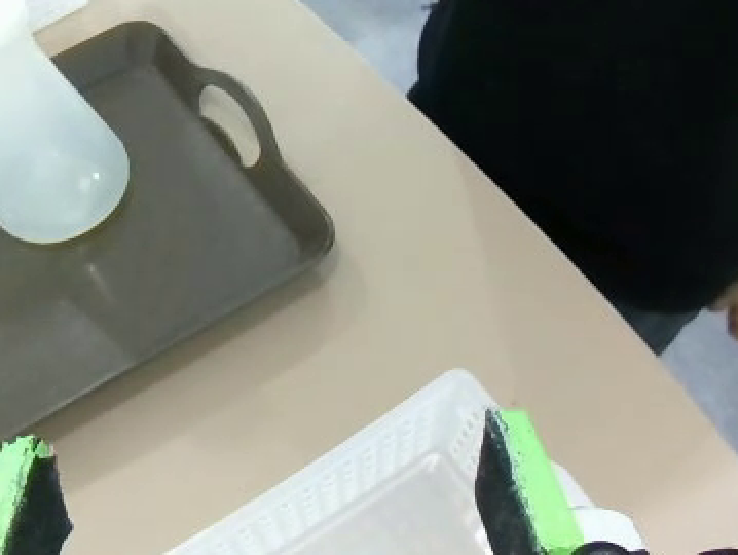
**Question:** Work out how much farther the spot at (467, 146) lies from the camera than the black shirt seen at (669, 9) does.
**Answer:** 8.3 in

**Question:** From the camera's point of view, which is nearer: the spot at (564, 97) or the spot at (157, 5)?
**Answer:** the spot at (564, 97)

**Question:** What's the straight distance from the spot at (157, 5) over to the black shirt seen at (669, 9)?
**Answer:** 17.0 in

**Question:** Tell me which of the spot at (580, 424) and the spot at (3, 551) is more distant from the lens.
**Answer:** the spot at (580, 424)

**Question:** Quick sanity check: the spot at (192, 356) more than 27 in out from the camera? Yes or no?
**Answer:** no

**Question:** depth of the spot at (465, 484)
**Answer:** 15.8 in

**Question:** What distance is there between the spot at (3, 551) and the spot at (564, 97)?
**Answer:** 19.1 in

